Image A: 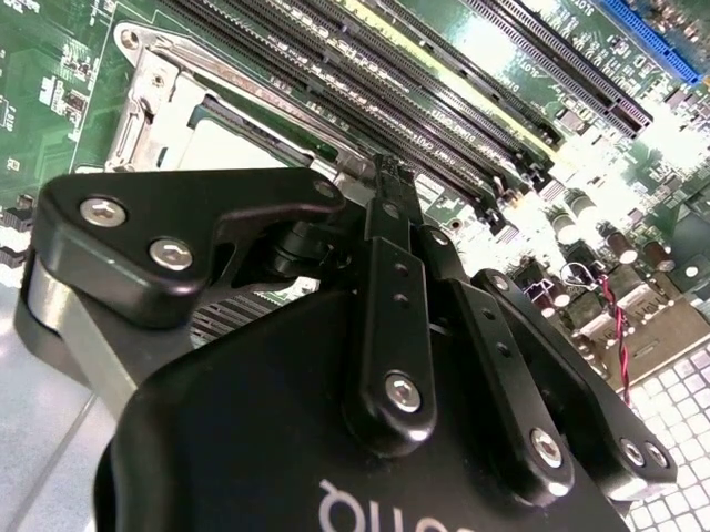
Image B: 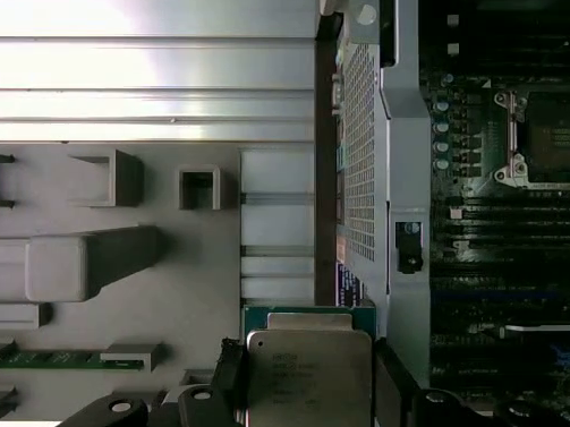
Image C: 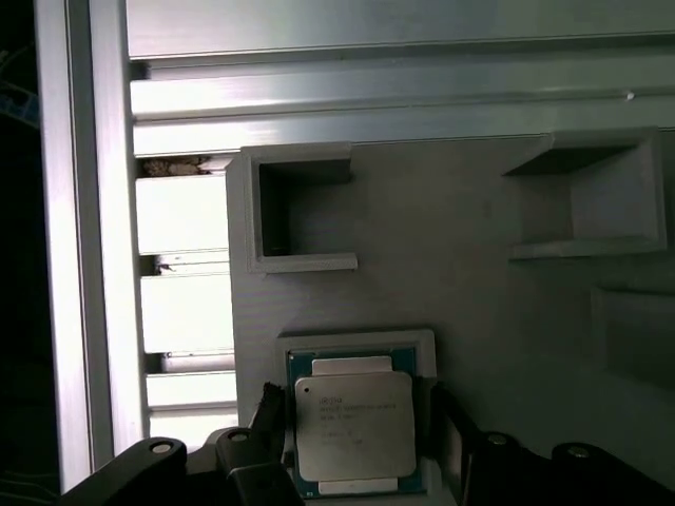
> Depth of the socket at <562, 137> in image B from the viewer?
32.0cm
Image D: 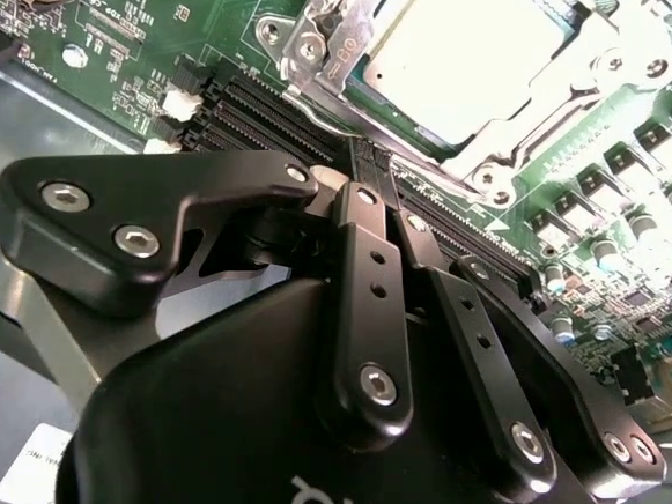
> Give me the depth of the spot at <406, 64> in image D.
13.1cm
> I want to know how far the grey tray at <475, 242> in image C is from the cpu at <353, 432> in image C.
8.4cm
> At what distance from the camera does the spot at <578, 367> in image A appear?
10.6cm
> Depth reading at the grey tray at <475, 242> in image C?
16.2cm
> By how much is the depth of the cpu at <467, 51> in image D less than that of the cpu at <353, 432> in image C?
2.0cm
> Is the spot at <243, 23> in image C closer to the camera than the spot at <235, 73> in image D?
no
